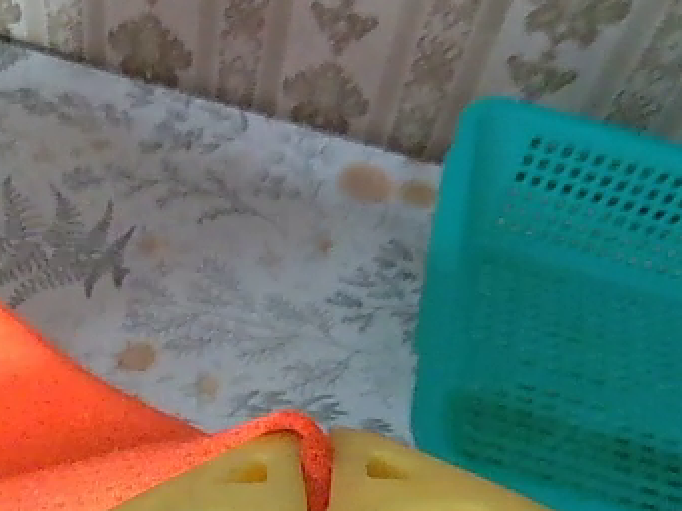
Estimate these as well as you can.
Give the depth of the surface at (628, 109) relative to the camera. 21.5 in.
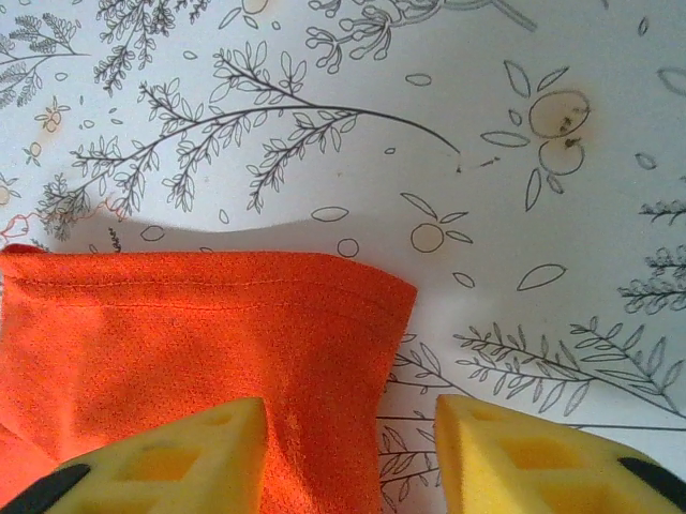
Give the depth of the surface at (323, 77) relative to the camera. 4.7 in.
